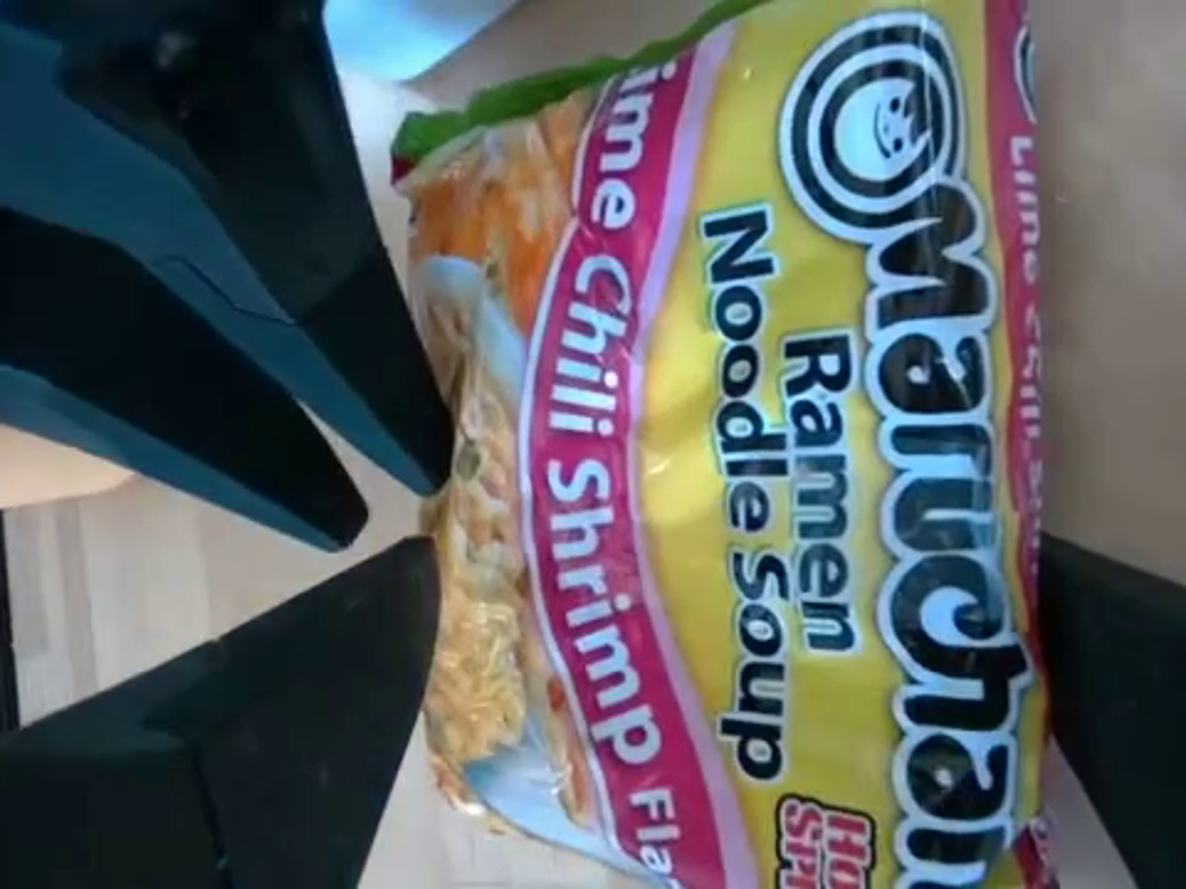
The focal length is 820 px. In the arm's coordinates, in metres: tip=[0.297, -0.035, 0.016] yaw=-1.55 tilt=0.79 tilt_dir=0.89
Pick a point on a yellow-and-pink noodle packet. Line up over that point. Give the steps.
Yellow-and-pink noodle packet: pixel (796, 445)
Spot straight below the gripper: (724, 581)
Error right in the picture: about 0.017 m
Error up in the picture: about 0.016 m
Picture right, in the arm's axes = (cos(yaw), sin(yaw)) = (cos(-1.55), sin(-1.55)) = (0.021, -1.000)
Picture up, in the arm's axes = (-sin(yaw), cos(yaw)) = (1.000, 0.021)
Move = error right * picture right + error up * picture up = 0.017 * (0.021, -1.000) + 0.016 * (1.000, 0.021) = (0.016, -0.017) m
Goal = tip + move = (0.297, -0.035) + (0.016, -0.017) = (0.313, -0.052) m
Distance to move = sqrt(0.016^2 + (-0.017)^2) = 0.023 m
Lined up already (within 0.02 m)? 0.023 >= 0.02, so no
